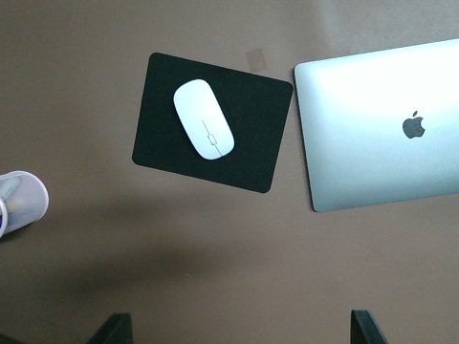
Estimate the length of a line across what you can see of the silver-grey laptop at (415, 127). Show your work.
Actual span ≈ 20.8 cm
Edges: (404, 47), (426, 196)
Span in pixels = √((426 − 404)² + (196 − 47)²) = 151 px
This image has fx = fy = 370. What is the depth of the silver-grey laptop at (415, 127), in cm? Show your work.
Depth = focal length × actual span ÷ span in pixels = 370 × 20.8 ÷ 151 = 51.0 cm
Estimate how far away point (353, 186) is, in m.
0.53
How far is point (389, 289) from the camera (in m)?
0.56
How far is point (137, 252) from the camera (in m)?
0.56
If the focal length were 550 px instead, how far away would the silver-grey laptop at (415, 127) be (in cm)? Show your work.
Depth = focal length × actual span ÷ span in pixels = 550 × 20.8 ÷ 151 = 75.8 cm
